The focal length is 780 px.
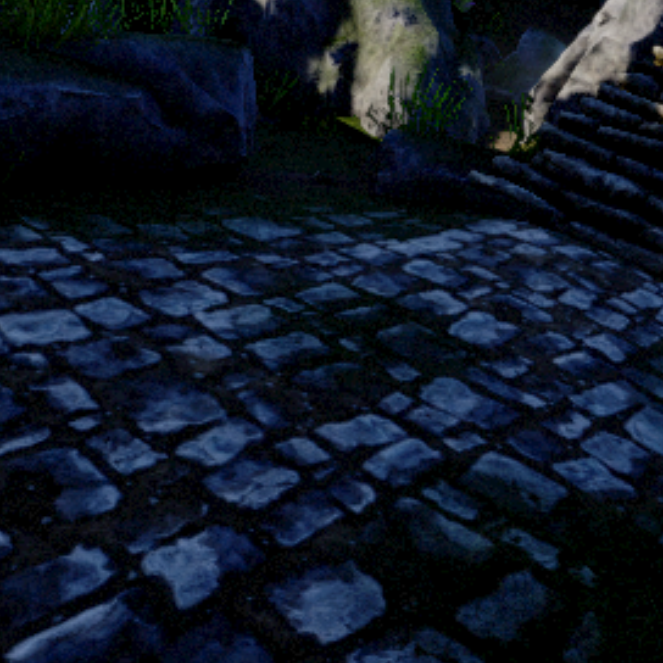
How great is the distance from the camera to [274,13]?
10.8m

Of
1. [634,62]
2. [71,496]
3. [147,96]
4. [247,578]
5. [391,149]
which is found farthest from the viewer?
[634,62]

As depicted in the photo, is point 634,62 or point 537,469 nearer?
point 537,469

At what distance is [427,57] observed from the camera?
1146 centimetres

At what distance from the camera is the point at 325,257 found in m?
4.67

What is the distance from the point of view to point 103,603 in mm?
2076

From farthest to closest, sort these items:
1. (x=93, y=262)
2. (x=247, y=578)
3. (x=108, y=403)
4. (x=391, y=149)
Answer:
(x=391, y=149), (x=93, y=262), (x=108, y=403), (x=247, y=578)

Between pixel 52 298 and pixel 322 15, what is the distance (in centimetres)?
922

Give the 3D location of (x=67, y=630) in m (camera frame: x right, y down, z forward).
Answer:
(-0.67, 0.76, 2.00)

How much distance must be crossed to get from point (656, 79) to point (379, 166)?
324cm

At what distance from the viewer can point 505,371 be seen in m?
3.70

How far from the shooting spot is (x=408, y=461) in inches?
111

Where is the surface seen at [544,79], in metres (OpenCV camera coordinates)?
(2.57, -3.02, 9.25)

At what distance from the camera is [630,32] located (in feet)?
26.8

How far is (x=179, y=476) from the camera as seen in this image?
2.53 m

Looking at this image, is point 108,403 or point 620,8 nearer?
point 108,403

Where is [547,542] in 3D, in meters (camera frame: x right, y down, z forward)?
(0.71, 0.69, 2.55)

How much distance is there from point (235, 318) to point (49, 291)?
2.73 feet

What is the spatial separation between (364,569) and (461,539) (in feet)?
1.20

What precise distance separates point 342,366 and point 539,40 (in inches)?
542

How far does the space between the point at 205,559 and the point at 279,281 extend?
218 centimetres

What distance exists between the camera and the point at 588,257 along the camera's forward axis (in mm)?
5396

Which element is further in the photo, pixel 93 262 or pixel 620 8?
pixel 620 8
